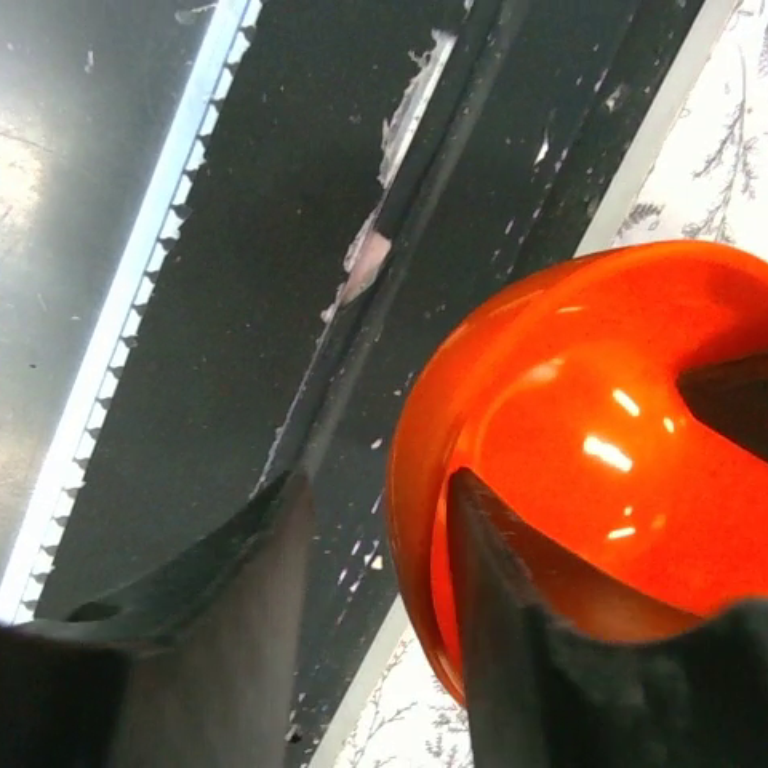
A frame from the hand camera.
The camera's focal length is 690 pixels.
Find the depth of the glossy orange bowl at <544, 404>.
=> 170 millimeters
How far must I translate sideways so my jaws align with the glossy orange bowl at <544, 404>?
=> 41 millimeters right
